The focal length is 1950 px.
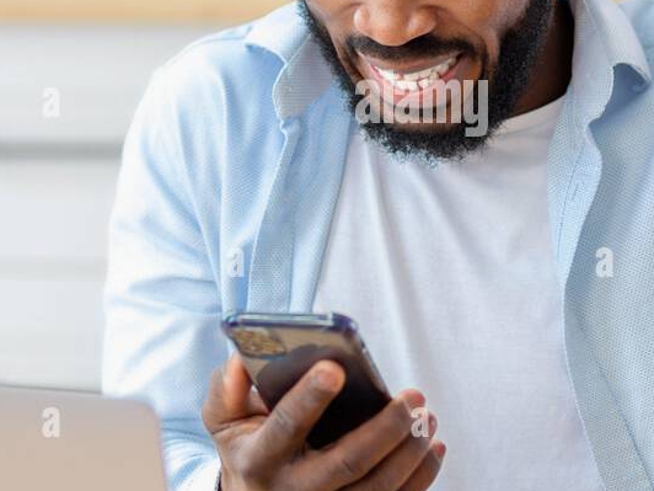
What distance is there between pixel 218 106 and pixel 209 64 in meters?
0.04

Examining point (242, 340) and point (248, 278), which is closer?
point (242, 340)

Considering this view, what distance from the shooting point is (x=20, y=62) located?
7.50 feet

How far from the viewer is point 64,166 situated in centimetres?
230

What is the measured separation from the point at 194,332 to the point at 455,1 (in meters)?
0.28

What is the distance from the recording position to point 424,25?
1.19m

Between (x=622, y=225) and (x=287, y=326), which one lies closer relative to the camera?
(x=287, y=326)

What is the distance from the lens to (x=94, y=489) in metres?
0.81

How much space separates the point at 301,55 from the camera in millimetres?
1321

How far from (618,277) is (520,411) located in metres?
0.11

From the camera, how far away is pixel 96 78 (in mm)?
2269

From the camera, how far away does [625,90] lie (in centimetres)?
132

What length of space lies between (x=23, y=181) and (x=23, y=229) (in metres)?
0.06

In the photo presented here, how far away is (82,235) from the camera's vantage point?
2311 millimetres

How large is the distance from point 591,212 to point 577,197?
0.6 inches

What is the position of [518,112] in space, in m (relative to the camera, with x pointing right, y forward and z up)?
(0.13, 1.33, 0.09)

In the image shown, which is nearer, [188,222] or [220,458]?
[220,458]

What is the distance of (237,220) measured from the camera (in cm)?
132

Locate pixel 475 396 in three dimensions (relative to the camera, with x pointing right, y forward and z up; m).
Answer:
(0.10, 1.28, -0.10)

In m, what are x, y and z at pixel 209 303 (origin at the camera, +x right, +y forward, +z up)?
(-0.08, 1.32, -0.04)

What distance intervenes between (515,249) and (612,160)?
9 cm
